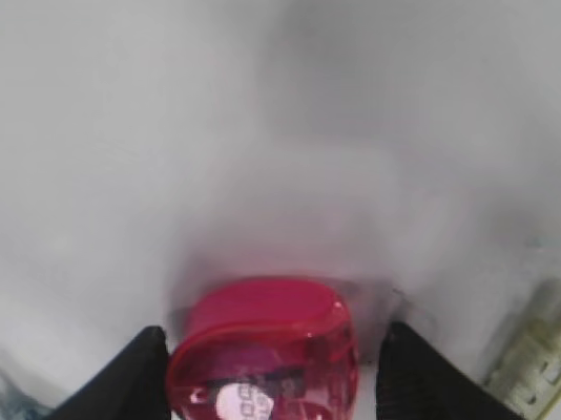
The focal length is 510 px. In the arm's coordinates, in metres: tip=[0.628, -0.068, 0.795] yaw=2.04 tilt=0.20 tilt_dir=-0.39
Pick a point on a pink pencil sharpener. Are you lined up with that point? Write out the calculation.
Pink pencil sharpener: at (265, 368)
Going straight down, the gripper lands at: (271, 340)
Error right in the image ~ 0.001 m
Error up in the image ~ 0.004 m
Image right, in the arm's axes = (cos(yaw), sin(yaw)) = (cos(2.04), sin(2.04)) = (-0.452, 0.892)
Image up, in the arm's axes = (-sin(yaw), cos(yaw)) = (-0.892, -0.452)
Move = error right * image right + error up * image up = 0.001 * (-0.452, 0.892) + 0.004 * (-0.892, -0.452) = (-0.004, -0.001) m
Goal = tip + move = (0.628, -0.068) + (-0.004, -0.001) = (0.624, -0.069) m
Distance to move = sqrt((-0.004)**2 + (-0.001)**2) = 0.004 m
Lined up (within 0.02 m)? 0.004 < 0.02, so yes
